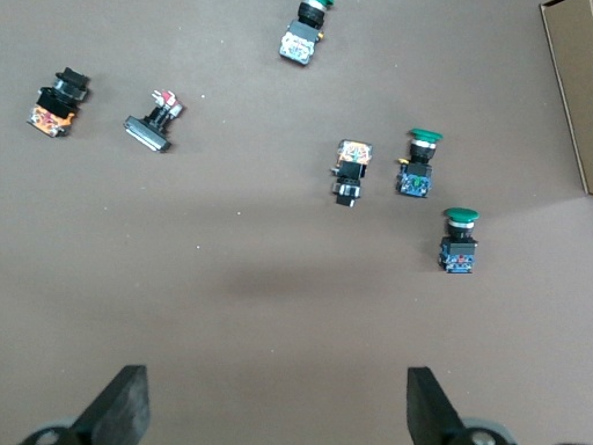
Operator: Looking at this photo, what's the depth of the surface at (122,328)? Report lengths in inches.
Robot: 22.9 in.
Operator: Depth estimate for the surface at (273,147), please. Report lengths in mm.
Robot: 541 mm.
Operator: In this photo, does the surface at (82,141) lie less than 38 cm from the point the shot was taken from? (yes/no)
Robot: No.
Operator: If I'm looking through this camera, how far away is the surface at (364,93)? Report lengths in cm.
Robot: 53.1 cm.
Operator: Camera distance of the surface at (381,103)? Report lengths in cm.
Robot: 53.5 cm.
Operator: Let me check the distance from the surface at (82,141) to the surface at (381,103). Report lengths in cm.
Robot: 35.9 cm.
